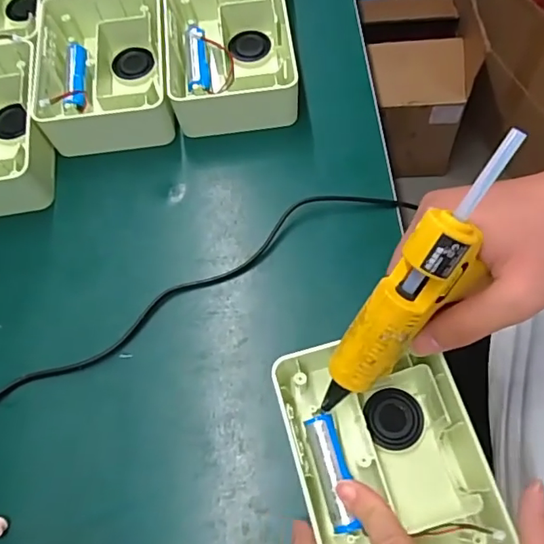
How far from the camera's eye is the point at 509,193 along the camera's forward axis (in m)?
0.301

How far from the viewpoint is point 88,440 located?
359 millimetres

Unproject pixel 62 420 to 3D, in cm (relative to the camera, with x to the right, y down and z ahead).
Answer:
(-14.2, 10.1, 36.5)

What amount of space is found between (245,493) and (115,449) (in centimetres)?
9.2

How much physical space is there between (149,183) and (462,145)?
1.004 m

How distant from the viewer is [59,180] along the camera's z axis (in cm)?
45.1

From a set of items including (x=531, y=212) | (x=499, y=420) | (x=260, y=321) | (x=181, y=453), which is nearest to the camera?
(x=531, y=212)

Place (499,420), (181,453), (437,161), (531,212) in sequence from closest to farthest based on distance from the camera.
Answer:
(531,212) → (181,453) → (499,420) → (437,161)

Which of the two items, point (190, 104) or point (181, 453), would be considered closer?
point (181, 453)

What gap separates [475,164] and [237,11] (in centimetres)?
94.5

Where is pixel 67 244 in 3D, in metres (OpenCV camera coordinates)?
(-0.161, -0.022, 0.423)

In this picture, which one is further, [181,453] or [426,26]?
[426,26]

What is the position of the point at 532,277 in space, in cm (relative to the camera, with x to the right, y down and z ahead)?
(13.9, 0.3, 27.7)

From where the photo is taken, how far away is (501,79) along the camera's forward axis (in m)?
1.051

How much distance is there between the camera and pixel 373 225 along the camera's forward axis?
1.355ft

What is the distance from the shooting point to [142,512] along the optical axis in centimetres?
33.8

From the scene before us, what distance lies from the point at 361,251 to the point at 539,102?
0.844 m

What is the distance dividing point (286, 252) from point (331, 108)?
139mm

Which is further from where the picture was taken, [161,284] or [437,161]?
[437,161]

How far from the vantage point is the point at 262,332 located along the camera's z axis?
1.255 ft

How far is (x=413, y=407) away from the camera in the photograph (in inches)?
13.58

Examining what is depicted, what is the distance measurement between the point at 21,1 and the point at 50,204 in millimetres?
241

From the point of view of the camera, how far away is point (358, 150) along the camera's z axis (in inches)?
17.40
